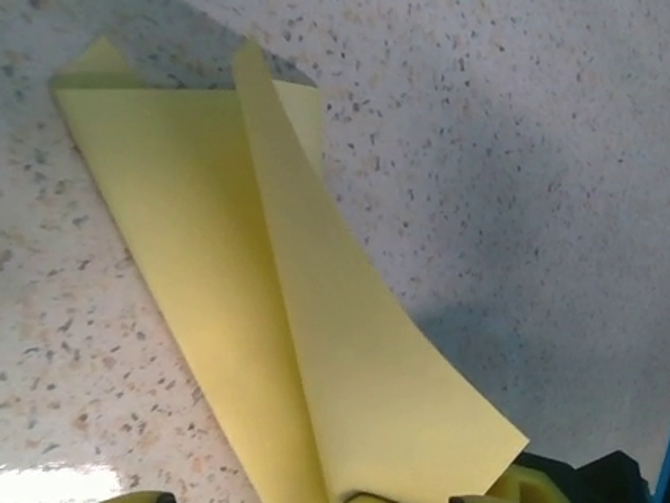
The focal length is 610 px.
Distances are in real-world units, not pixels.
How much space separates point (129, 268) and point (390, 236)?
0.100 m

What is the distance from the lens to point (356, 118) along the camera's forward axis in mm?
193

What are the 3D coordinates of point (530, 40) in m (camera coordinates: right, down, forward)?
(0.080, -0.087, 0.263)

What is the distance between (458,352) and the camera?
10.40 inches

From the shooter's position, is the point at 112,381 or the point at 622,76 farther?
the point at 622,76

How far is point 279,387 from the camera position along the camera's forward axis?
178 mm

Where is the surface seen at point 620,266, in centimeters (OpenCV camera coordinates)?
(18.0, 1.0, 39.4)

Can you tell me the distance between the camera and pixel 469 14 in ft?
0.748

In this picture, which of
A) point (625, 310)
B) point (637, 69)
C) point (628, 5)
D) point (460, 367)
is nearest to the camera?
point (460, 367)

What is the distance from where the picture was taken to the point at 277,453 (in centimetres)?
18.3

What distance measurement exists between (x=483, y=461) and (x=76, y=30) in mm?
140

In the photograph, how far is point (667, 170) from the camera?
429 mm

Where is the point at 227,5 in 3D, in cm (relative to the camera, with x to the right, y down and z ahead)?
(-2.6, -6.0, 15.2)

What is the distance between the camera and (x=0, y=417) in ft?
0.412

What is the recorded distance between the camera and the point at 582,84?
0.306m

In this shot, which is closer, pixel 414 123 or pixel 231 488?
pixel 231 488

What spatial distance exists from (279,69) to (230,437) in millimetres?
104

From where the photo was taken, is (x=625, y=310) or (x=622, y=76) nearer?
(x=622, y=76)

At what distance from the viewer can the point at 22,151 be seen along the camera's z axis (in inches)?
4.80

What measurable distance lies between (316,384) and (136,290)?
0.050 metres

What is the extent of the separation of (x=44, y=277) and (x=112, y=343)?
0.077 ft

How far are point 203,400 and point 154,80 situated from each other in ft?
0.275

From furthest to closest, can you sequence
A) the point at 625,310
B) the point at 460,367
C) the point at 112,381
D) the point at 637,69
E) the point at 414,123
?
the point at 625,310, the point at 637,69, the point at 460,367, the point at 414,123, the point at 112,381
